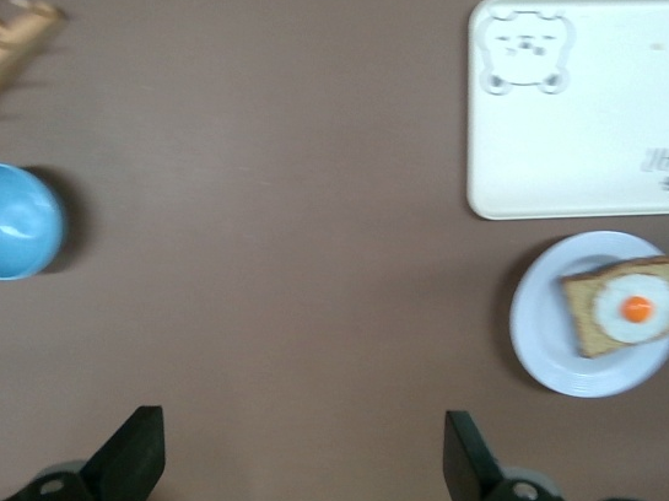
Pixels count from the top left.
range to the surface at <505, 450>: 26.0in
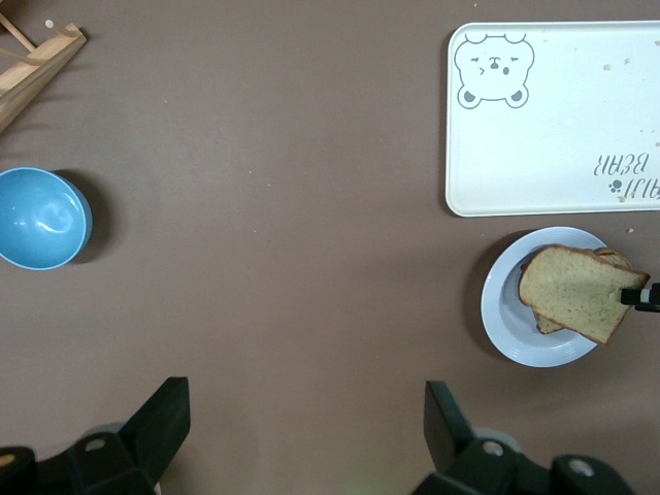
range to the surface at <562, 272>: 22.3in
